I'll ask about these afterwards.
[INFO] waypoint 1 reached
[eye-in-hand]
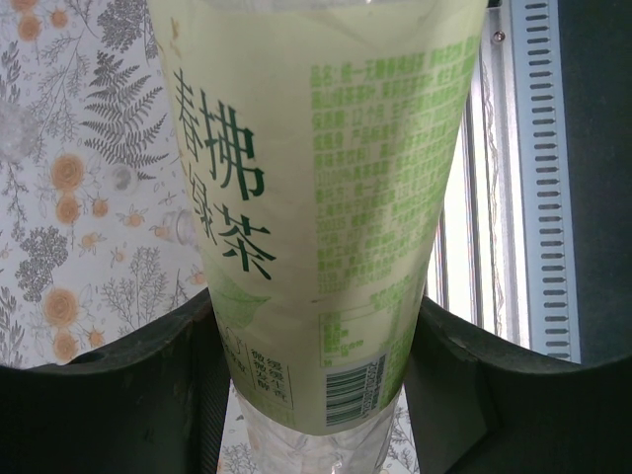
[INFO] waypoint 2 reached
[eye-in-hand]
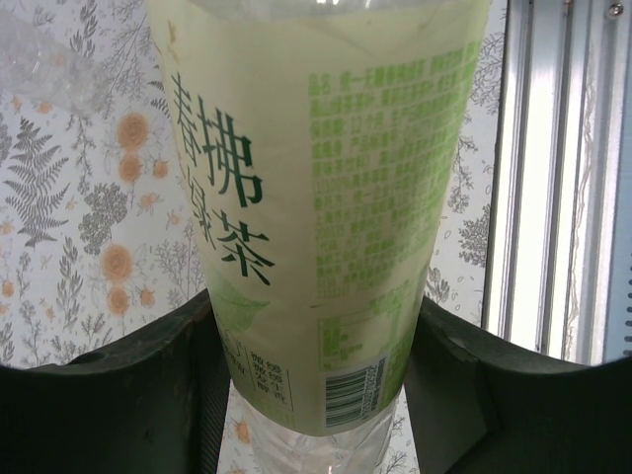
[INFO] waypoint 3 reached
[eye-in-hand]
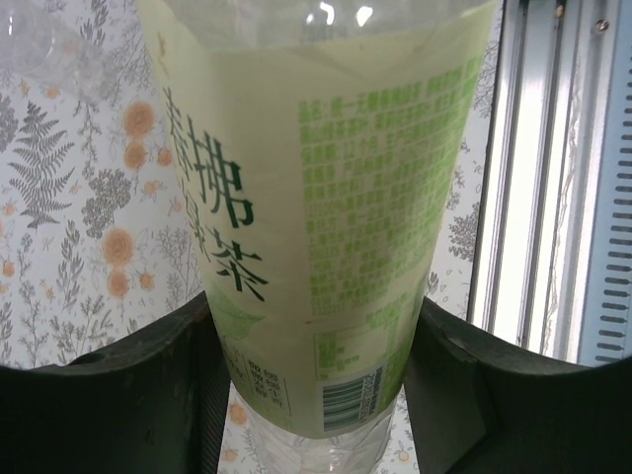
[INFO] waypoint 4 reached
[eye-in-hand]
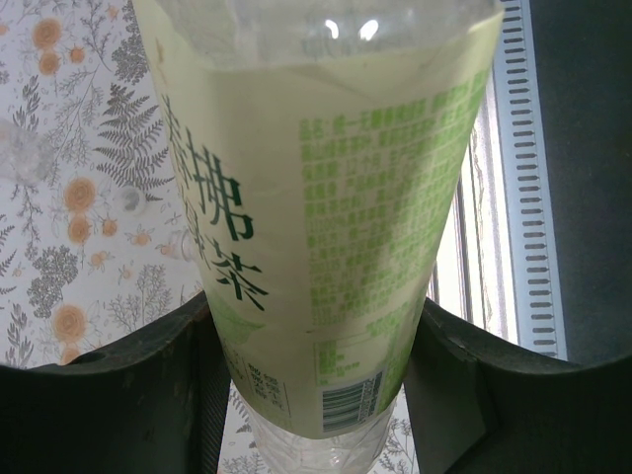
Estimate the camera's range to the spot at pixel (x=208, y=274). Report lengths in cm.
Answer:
Approx. 7.8 cm.
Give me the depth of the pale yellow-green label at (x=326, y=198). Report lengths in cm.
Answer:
Approx. 5.5 cm.
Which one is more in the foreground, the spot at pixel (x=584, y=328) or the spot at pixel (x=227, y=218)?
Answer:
The spot at pixel (x=227, y=218).
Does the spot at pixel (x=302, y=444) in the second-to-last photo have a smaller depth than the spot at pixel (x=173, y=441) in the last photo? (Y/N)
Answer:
N.
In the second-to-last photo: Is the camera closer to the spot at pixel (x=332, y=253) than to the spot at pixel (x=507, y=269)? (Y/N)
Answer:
Y.
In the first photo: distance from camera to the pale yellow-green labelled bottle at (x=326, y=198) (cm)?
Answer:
Approx. 5.8 cm.
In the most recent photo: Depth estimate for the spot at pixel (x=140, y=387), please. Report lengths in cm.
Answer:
Approx. 7.0 cm.
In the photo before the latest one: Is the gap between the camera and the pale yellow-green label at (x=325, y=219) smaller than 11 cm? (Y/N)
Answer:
Y.
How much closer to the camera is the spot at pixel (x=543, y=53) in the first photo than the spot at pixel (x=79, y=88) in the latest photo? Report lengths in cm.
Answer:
10.8 cm.
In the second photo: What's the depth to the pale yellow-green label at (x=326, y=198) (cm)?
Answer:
Approx. 5.5 cm.
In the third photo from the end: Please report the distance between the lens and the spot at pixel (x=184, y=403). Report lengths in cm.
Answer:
Approx. 9.1 cm.
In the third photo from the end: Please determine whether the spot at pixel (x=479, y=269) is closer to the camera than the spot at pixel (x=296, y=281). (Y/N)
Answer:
N.
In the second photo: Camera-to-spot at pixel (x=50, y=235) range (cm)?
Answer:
Approx. 45.3 cm.
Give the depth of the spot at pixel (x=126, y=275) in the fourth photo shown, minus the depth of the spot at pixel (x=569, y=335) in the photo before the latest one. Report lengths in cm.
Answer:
9.5 cm.
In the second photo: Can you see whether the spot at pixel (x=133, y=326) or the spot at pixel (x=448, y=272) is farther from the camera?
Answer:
The spot at pixel (x=133, y=326).
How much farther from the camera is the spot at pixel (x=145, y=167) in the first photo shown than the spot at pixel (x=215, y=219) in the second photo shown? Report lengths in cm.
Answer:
34.2 cm.
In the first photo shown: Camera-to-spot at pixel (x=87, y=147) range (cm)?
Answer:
Approx. 41.8 cm.
